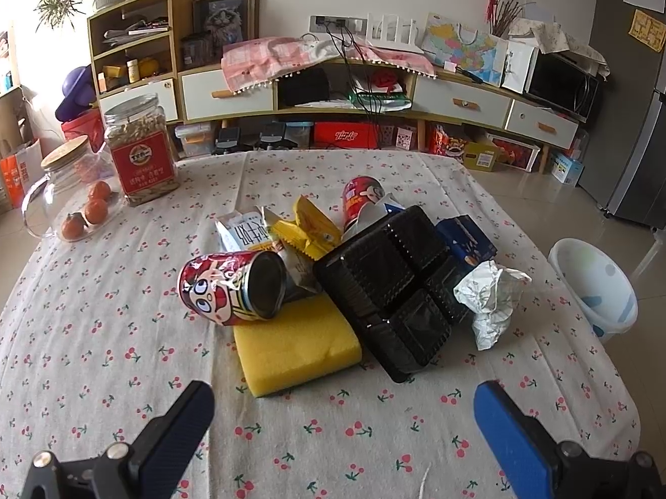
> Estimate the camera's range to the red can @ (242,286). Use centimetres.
20.1 centimetres
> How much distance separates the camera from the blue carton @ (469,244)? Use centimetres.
28.3 centimetres
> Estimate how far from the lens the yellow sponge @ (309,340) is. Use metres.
0.222 metres
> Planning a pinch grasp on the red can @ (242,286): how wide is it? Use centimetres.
5.2 centimetres
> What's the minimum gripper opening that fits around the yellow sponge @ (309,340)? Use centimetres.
8.4 centimetres
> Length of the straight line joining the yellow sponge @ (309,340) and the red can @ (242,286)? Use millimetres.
62 millimetres
